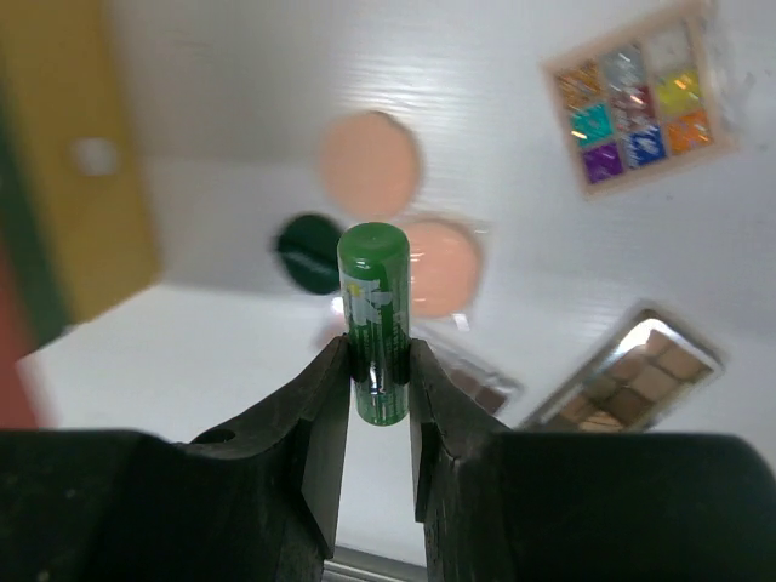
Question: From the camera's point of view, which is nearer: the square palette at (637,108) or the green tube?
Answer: The green tube.

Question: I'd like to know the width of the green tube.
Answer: 1.7 centimeters.

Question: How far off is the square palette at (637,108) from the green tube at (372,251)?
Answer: 17.7 centimeters.

